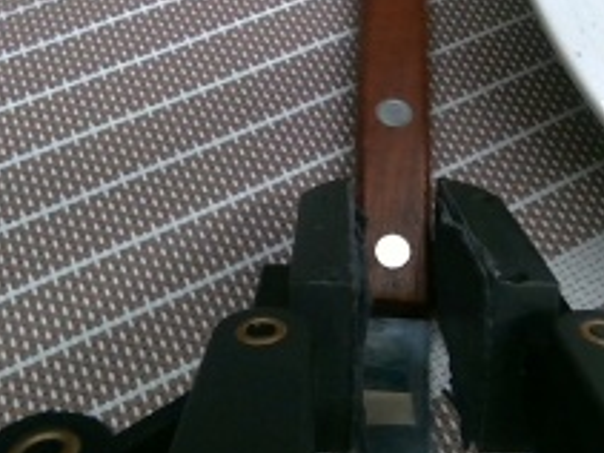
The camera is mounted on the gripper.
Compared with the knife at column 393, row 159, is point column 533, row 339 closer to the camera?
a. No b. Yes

b.

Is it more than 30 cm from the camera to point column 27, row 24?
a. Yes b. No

b.

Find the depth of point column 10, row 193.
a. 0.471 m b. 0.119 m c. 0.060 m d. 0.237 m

b.

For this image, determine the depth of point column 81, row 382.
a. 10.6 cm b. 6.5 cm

a.

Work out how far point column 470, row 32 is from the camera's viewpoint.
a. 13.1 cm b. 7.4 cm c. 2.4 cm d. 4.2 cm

a.

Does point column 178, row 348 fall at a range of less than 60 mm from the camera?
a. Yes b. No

b.

